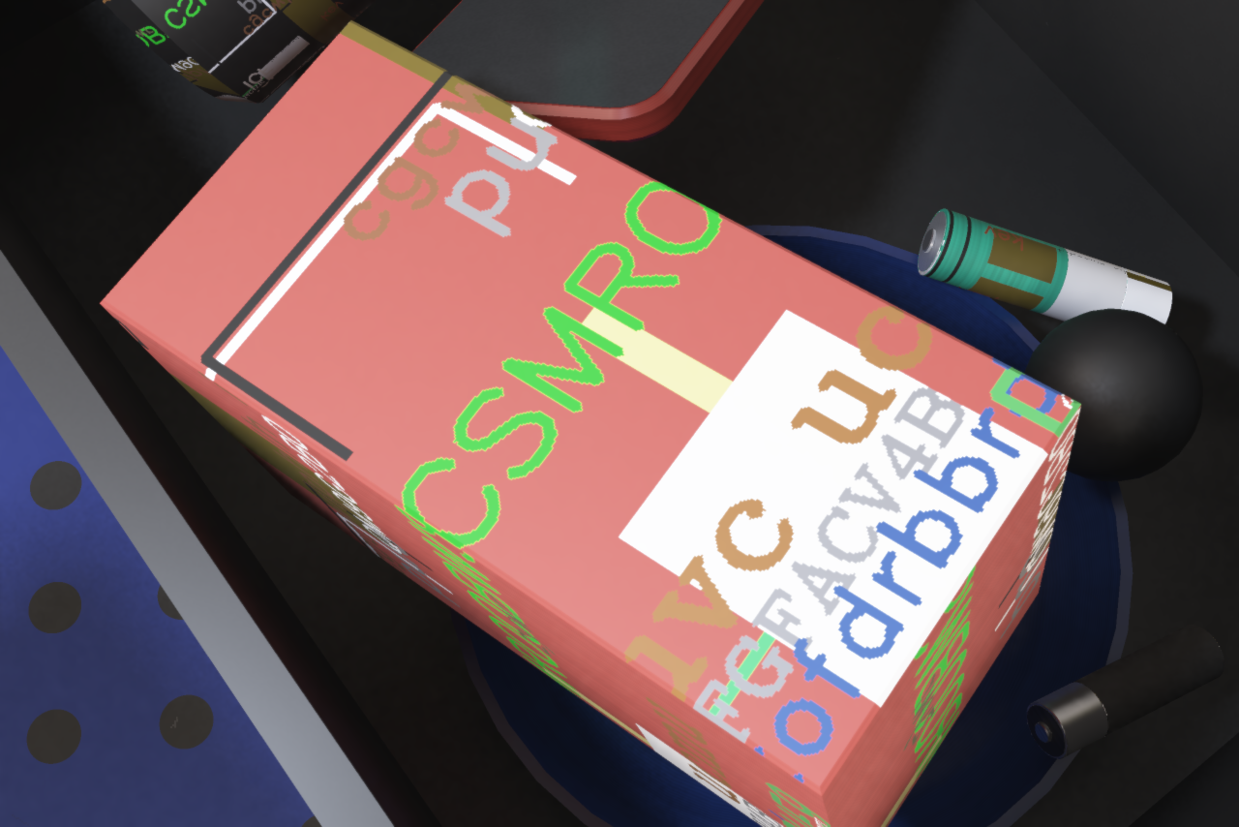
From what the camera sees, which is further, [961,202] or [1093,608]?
[961,202]

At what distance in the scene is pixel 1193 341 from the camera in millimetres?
448

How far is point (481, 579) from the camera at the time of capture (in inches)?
9.54

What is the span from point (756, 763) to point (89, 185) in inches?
12.70

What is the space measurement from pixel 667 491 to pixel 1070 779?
9.10 inches

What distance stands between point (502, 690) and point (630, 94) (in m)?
0.154

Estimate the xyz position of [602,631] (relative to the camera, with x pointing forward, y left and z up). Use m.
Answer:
(0.217, 0.002, -0.031)

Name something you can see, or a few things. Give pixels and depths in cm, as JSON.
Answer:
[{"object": "ball", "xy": [1122, 391], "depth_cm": 35.4}, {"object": "box", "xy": [614, 429], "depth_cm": 23.0}]

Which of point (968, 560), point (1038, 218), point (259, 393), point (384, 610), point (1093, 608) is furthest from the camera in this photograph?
point (1038, 218)

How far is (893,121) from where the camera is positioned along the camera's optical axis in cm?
47.0

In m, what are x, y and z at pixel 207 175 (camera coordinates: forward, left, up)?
(0.459, 0.125, 0.072)

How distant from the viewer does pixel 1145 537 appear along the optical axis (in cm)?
42.8

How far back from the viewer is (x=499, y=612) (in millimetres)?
266

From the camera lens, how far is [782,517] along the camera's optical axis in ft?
0.721

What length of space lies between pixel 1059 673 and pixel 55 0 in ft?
1.164

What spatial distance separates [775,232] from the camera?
1.348 ft

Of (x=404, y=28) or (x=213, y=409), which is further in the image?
(x=404, y=28)

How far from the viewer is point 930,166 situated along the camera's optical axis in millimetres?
465
